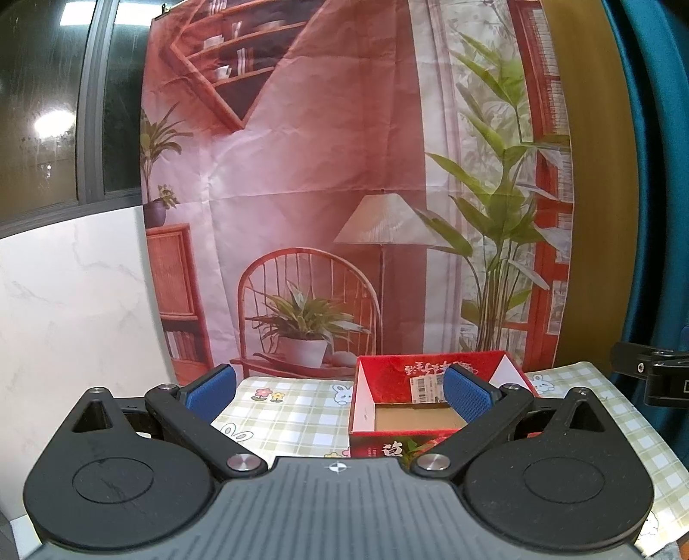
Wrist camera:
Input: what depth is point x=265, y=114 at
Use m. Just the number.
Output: 0.700
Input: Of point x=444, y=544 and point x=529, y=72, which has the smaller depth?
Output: point x=444, y=544
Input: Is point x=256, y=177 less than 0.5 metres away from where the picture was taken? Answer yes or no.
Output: no
